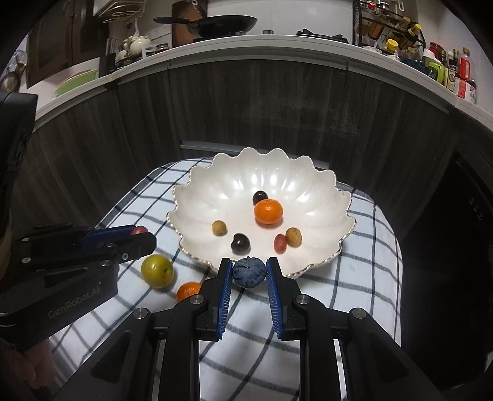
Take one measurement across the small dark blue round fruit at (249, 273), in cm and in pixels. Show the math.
True span ≈ 2.0 cm
Opposite edges: (249, 257), (249, 288)
Apparent span = 288 − 257 = 31 px
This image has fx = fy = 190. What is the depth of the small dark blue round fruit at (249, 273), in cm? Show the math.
Depth = focal length × true span / apparent span = 190 × 2.0 / 31 = 12.3 cm
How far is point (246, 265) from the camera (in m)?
0.117
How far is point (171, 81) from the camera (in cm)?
53.2
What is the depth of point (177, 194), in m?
0.293
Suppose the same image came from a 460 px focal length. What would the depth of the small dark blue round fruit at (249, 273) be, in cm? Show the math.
Depth = focal length × true span / apparent span = 460 × 2.0 / 31 = 29.7 cm
